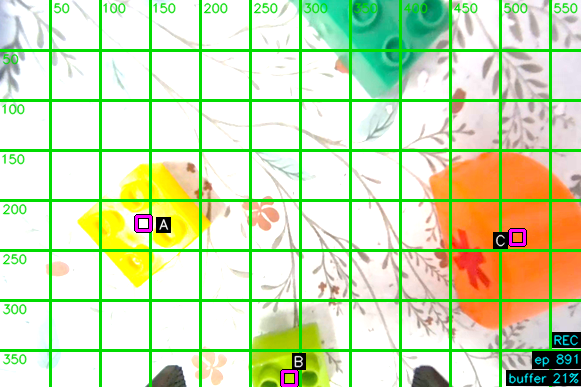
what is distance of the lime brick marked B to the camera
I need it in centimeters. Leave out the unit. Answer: 12.3
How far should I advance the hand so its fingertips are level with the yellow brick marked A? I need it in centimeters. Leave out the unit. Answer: 3.2
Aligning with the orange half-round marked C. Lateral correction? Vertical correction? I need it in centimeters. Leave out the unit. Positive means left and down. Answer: (-7.3, -3.8)
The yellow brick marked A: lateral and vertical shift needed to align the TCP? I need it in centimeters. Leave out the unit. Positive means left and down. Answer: (5.7, -3.8)
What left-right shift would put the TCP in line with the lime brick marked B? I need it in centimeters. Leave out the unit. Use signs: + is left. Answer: 0.4
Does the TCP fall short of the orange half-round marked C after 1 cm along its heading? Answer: Yes.
